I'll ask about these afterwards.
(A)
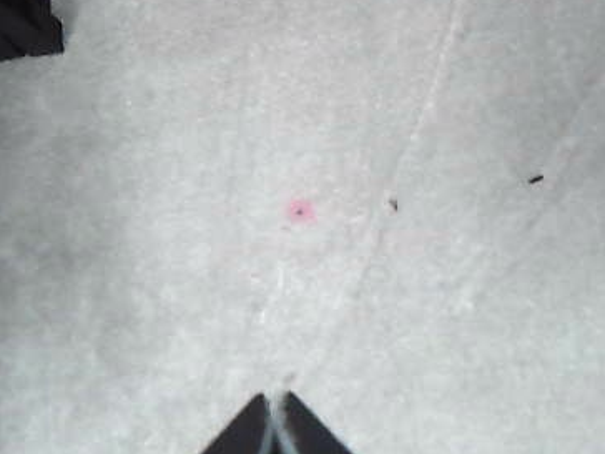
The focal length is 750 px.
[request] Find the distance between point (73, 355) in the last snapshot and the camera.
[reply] About 31.0cm
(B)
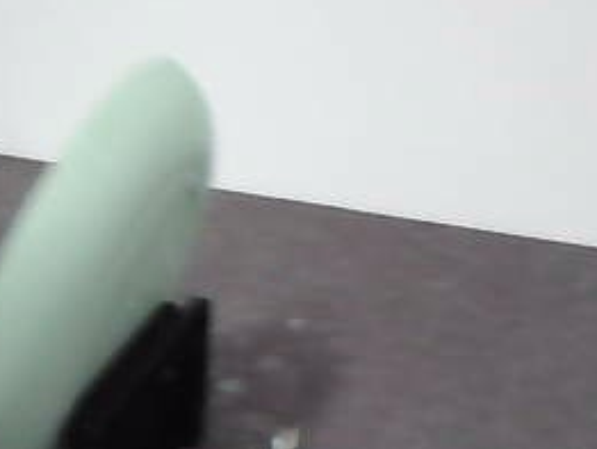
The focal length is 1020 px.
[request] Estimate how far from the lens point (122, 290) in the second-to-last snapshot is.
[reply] About 31.0cm
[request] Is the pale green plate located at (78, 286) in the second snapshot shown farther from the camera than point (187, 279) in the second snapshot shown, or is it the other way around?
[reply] Point (187, 279) in the second snapshot shown
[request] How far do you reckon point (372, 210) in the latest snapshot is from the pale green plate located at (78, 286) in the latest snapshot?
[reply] About 46.5cm
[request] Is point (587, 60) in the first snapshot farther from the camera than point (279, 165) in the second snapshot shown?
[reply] No
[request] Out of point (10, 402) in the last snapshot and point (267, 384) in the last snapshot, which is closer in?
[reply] Point (10, 402) in the last snapshot
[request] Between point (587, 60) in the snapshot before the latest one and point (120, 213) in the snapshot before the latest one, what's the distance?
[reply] About 19.3cm
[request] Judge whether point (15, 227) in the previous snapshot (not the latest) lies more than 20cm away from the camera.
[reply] Yes
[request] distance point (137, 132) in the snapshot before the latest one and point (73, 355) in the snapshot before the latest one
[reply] About 9.8cm
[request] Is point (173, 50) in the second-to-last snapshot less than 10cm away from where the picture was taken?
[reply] No
